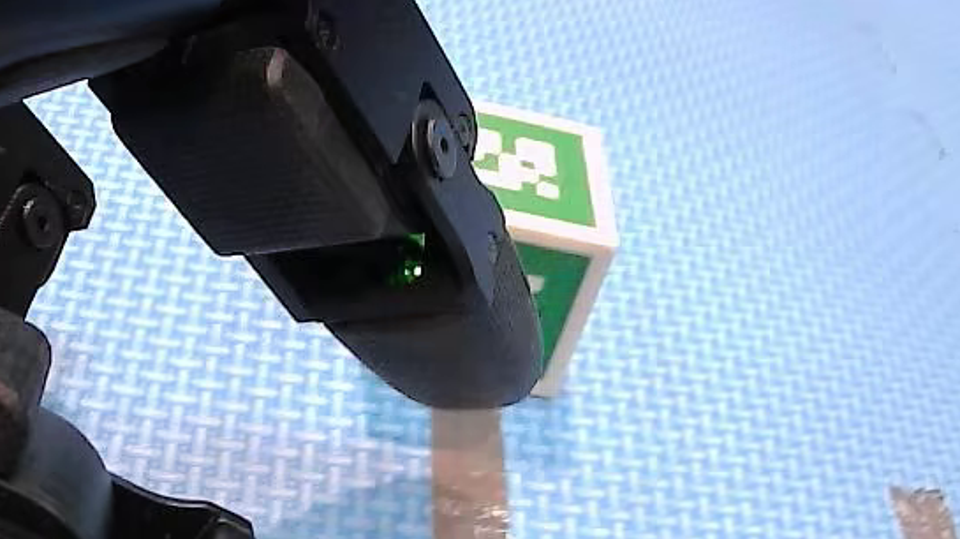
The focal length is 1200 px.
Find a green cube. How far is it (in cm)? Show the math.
Location: (539, 162)
Edges: (532, 114), (570, 356)
Apparent size = √((570 − 532)² + (356 − 114)²) = 245 px
Real size ≈ 4.1 cm
Distance from the camera = focal length × real size / apparent size = 1200 × 4.1 / 245 = 20.1 cm
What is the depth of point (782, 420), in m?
0.202
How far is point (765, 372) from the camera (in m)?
0.210
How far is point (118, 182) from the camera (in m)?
0.214
